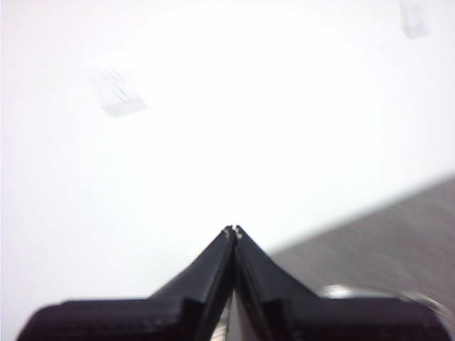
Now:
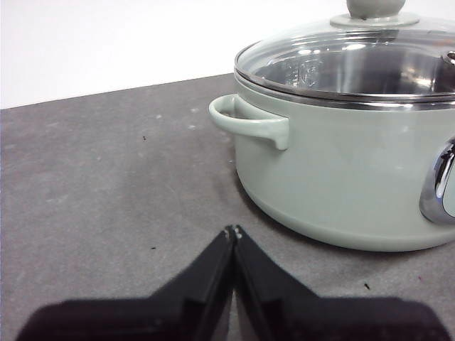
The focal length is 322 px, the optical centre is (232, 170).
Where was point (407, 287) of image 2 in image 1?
out of view
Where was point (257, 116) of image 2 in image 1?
out of view
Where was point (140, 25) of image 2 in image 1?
[156, 239]
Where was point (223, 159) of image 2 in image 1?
out of view
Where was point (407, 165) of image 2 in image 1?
out of view
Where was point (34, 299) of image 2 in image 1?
out of view
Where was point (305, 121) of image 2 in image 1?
out of view
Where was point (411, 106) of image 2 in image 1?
out of view
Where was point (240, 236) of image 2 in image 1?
on the gripper
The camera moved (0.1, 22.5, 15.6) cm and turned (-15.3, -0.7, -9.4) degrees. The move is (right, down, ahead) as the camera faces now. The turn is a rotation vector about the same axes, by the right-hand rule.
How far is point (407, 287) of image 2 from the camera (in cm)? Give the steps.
Match in image 1: out of view, so can't triangulate
Estimated depth ≈ 23.6 cm
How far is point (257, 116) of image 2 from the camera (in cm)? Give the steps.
Match in image 1: out of view, so can't triangulate
Estimated depth ≈ 23.8 cm
